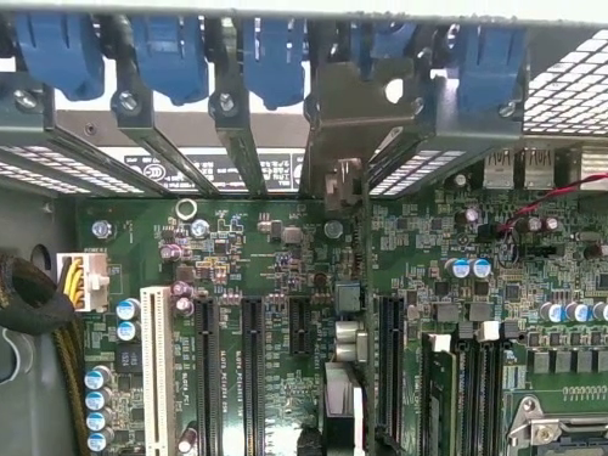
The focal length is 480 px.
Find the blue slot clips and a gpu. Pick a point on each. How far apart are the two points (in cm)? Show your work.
Blue slot clips: pixel (165, 54), depth: about 8.6 cm
Gpu: pixel (343, 426), depth: about 13.1 cm
Difference across the image: about 8.6 cm
Depth difference = 13.1 - 8.6 = 4.5 cm
Total distance = sqrt(difference across the image^2 + depth difference^2) = sqrt(8.6^2 + 4.5^2) = 9.7 cm
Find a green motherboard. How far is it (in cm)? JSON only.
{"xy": [275, 316], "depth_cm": 21.4}
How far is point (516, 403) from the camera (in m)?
0.224
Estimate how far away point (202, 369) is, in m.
0.213
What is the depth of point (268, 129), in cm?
21.1
